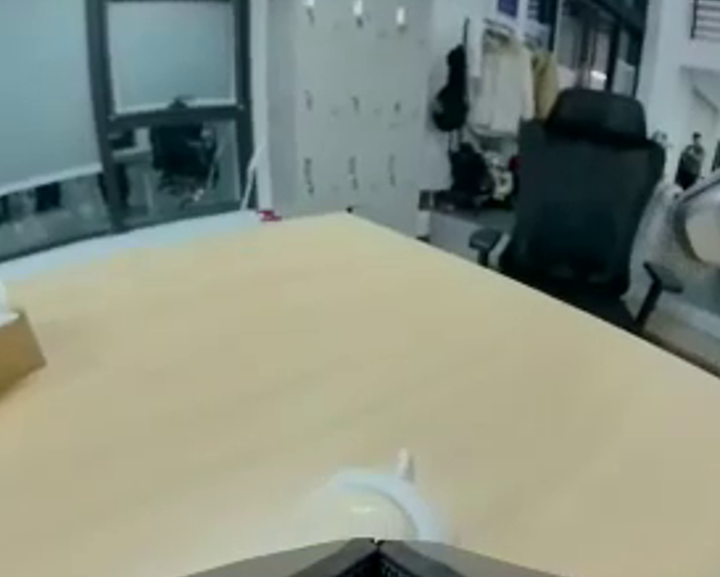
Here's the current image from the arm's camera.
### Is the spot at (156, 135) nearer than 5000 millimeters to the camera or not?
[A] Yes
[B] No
A

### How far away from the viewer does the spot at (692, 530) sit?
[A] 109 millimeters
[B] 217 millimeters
B

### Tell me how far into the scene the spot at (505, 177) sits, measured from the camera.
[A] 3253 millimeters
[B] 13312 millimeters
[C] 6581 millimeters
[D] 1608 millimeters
A

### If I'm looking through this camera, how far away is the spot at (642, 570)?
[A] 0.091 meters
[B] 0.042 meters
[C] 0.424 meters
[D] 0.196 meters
D

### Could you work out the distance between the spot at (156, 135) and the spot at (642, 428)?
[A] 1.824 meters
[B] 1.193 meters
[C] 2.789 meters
C

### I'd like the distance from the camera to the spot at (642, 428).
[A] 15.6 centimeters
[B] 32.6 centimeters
B

